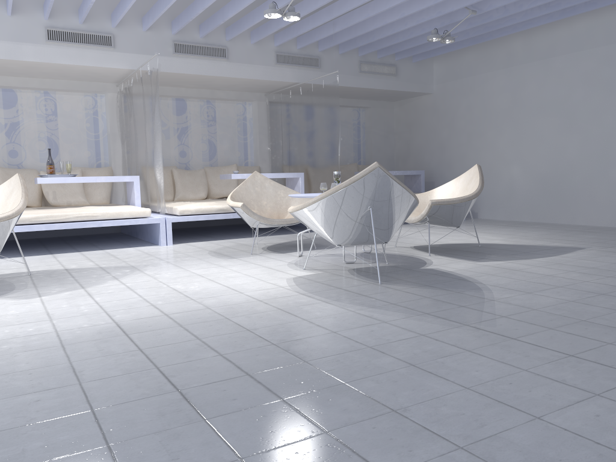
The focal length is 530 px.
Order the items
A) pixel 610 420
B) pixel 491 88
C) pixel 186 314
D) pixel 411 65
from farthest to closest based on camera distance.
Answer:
pixel 411 65
pixel 491 88
pixel 186 314
pixel 610 420

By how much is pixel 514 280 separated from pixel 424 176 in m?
5.27

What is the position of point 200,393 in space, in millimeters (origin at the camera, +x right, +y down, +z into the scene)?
(-339, 511, 1682)

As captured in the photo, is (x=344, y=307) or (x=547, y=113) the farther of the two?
(x=547, y=113)

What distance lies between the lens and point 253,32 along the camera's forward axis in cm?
693

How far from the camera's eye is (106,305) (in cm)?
293

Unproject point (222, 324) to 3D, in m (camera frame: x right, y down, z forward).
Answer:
(-0.40, 0.43, 2.48)

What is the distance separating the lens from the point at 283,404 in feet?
5.18

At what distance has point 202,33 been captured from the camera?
6583 millimetres

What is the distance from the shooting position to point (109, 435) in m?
1.42

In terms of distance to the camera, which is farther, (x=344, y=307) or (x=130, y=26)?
(x=130, y=26)

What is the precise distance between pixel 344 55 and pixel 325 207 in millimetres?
5007

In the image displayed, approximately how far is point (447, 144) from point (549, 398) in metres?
7.36

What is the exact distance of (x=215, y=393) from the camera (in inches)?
65.9

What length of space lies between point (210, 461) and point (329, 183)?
5772mm

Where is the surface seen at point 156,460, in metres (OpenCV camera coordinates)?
(-0.36, 0.55, 1.28)

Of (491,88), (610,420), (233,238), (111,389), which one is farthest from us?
(491,88)

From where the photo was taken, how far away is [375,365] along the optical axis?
74.4 inches

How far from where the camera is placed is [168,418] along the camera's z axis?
151 centimetres

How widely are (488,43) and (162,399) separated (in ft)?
24.7

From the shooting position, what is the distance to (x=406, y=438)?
136 centimetres

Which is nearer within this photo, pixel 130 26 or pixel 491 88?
pixel 130 26

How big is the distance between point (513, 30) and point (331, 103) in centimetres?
251
